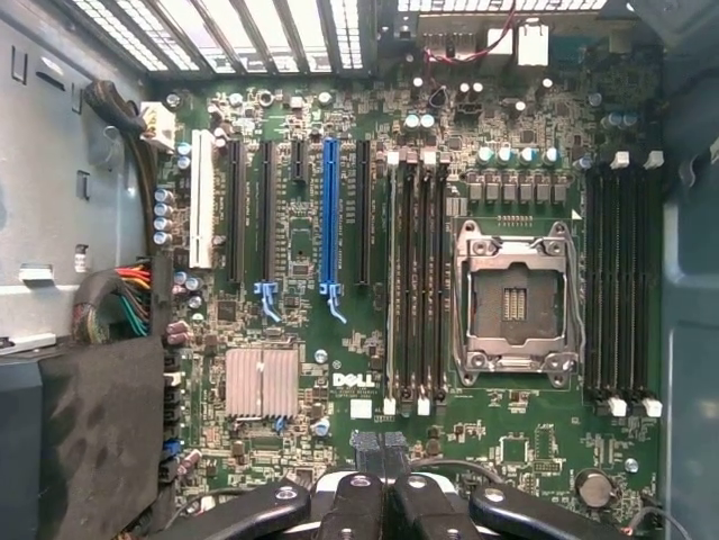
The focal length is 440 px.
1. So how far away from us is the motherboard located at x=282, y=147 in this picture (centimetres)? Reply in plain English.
In camera coordinates, the motherboard located at x=282, y=147 has a depth of 28.6 cm.
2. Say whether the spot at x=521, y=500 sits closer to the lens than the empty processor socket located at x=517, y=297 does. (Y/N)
Y
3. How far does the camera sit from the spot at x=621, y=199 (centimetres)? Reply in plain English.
The scene depth at the spot at x=621, y=199 is 27.2 cm.
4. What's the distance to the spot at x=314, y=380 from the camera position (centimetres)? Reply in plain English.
The spot at x=314, y=380 sits 28.3 cm from the camera.
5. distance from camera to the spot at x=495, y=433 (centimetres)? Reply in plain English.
In camera coordinates, the spot at x=495, y=433 has a depth of 27.8 cm.
